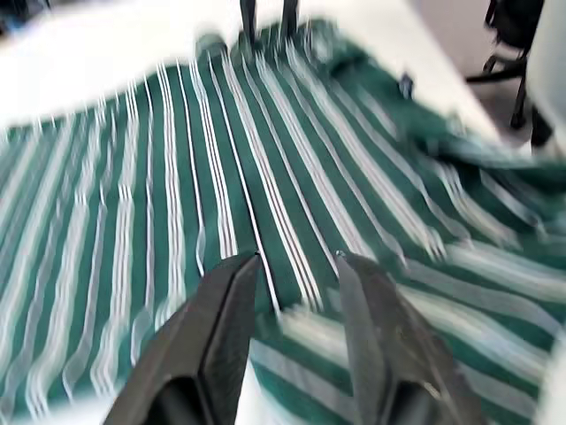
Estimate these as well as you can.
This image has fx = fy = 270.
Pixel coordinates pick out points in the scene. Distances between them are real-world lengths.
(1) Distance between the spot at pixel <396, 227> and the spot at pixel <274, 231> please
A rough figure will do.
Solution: Roughly 0.08 meters in a straight line.
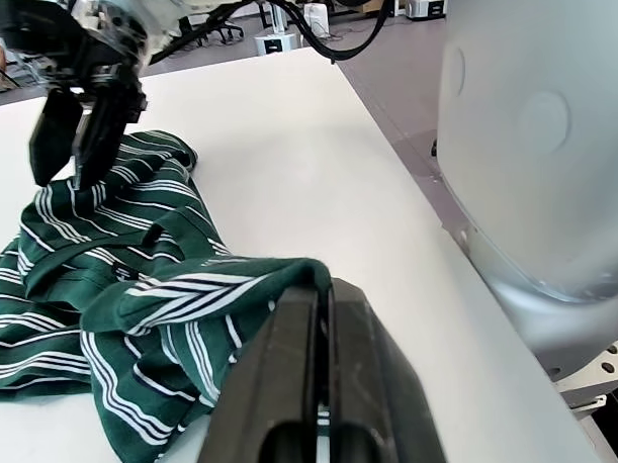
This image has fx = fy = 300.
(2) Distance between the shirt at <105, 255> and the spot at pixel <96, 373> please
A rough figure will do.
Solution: Roughly 0.10 meters in a straight line.
